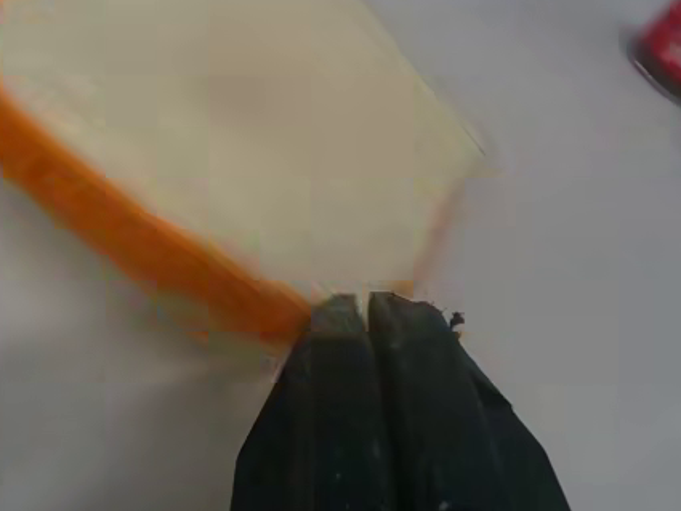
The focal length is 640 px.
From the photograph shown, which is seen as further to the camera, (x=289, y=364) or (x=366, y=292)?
(x=366, y=292)

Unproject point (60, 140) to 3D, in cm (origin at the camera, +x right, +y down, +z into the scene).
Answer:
(-4.7, -1.9, 10.4)

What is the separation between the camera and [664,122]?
340 mm

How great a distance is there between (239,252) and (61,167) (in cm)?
3.3

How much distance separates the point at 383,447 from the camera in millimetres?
65

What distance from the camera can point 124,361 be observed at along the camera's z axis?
114 millimetres

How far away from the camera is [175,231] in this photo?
0.106 m

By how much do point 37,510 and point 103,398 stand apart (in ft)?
0.068

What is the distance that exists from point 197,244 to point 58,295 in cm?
3.0

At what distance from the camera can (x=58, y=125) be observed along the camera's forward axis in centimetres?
10.4

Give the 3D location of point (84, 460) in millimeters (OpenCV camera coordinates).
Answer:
(-43, 35, 105)

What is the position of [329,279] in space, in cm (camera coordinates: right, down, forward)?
(-0.2, 0.4, 11.3)

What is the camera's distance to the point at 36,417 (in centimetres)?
10.5

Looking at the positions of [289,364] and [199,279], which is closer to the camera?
[289,364]

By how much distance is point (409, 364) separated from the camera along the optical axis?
0.074m

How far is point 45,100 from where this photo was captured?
0.347 feet

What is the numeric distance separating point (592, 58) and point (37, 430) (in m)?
0.337

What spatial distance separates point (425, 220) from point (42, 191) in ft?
0.262

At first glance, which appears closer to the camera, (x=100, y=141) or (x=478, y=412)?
(x=478, y=412)

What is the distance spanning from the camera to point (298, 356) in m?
0.078
